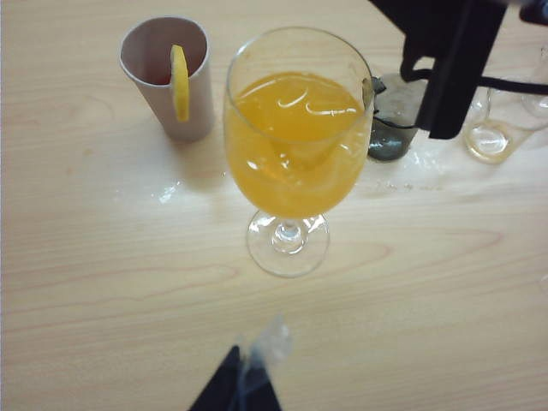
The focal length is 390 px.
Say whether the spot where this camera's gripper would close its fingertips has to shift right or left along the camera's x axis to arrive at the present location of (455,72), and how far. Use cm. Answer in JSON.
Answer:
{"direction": "right", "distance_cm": 7.1}

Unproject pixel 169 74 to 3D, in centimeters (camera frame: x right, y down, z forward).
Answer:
(-10.6, -12.5, 37.0)

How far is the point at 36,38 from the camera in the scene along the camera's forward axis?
0.439m

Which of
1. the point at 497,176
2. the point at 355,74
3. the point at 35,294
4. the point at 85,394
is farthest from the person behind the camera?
the point at 497,176

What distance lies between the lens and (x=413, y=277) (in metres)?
0.335

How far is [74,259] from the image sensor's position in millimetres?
338

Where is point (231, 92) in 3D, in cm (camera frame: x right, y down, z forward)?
(-2.3, -5.3, 18.2)

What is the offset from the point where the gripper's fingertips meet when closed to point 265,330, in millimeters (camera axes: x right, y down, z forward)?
(-3, 63, 221)

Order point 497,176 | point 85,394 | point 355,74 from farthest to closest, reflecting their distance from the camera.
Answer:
1. point 497,176
2. point 85,394
3. point 355,74

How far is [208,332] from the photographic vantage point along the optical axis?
31.5cm

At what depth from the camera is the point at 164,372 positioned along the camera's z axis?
0.994ft

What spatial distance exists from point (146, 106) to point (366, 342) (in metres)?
0.310

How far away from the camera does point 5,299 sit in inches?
12.75

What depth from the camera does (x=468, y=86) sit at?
0.464 feet

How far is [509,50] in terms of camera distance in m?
0.441

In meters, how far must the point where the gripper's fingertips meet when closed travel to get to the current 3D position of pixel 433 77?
0.115

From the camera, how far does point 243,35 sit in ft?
1.459

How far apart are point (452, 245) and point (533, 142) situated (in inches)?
5.83

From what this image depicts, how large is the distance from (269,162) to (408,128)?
0.624 ft

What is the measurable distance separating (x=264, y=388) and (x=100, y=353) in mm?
277

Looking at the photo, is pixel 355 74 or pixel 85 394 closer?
pixel 355 74

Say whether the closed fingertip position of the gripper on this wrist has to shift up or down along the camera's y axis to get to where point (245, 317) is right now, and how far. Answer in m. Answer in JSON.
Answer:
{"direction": "down", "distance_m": 0.053}

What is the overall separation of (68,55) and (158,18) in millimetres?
167

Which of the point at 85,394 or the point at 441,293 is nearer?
the point at 85,394

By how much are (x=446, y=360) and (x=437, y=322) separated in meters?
0.029

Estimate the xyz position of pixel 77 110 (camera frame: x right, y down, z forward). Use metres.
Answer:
(-0.208, -0.098, 0.400)
